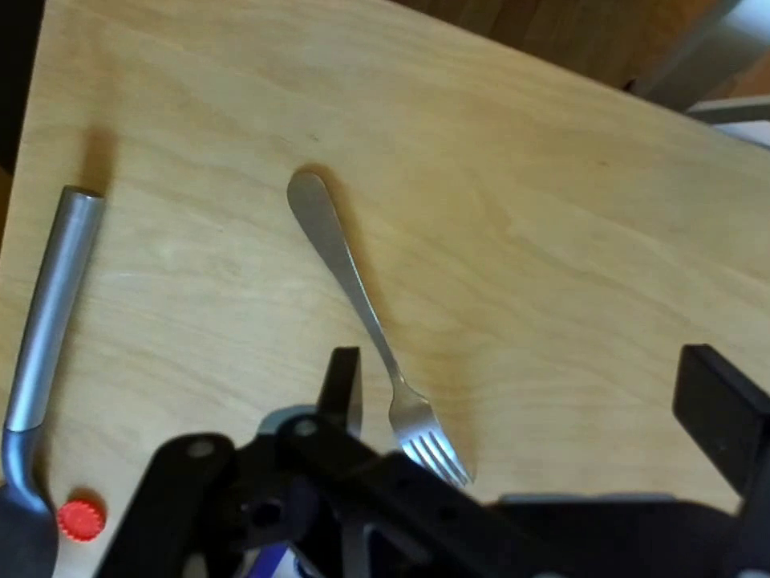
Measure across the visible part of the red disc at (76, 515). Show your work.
Actual size ≈ 3.2 cm
Endpoints: (65, 504), (97, 536)
Size in pixels = √((97 − 65)² + (536 − 504)²) = 45 px
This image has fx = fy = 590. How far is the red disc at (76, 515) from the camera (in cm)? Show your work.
Distance = focal length × actual size ÷ size in pixels = 590 × 3.2 ÷ 45 = 42.0 cm
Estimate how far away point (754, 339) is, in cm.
31.7
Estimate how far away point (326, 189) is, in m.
0.34
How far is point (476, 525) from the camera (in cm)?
8.1
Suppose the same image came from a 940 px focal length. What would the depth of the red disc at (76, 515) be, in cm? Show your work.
Distance = focal length × actual size ÷ size in pixels = 940 × 3.2 ÷ 45 = 66.8 cm
